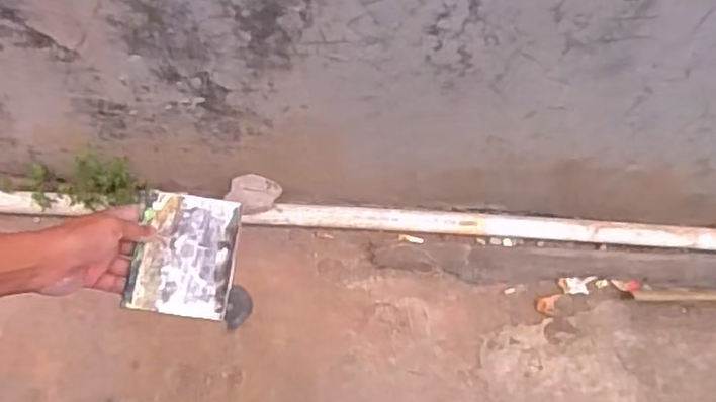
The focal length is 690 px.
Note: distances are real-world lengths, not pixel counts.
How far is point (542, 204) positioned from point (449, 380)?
1.242ft

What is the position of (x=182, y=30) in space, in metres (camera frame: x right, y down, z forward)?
(-0.239, -0.232, 0.942)

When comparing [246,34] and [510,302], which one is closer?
[246,34]

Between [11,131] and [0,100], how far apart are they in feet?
0.322

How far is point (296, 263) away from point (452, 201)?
0.327 metres

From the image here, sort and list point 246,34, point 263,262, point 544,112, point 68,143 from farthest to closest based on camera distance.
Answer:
point 263,262 > point 68,143 > point 544,112 > point 246,34

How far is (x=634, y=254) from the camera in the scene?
4.464 ft

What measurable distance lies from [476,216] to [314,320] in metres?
0.379

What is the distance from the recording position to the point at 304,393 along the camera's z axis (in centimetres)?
127.5

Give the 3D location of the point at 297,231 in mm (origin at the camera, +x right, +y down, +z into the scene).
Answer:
(-118, 61, 1363)

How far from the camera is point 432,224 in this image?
1366mm

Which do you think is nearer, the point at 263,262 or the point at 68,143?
the point at 68,143

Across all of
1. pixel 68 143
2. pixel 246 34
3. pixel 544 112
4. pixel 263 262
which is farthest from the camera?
pixel 263 262

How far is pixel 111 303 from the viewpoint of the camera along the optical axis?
4.252ft

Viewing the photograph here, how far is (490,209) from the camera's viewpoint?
4.472 ft

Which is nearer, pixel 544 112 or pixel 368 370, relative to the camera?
pixel 544 112

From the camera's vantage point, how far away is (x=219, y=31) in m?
0.941

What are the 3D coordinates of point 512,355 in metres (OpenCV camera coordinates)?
(0.290, 0.290, 1.302)

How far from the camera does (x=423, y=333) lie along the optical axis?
1.318 m

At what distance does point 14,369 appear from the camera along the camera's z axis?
4.003 feet

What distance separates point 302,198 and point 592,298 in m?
0.594

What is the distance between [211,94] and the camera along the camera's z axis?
107.7 centimetres

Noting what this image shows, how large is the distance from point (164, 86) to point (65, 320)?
51.1 centimetres
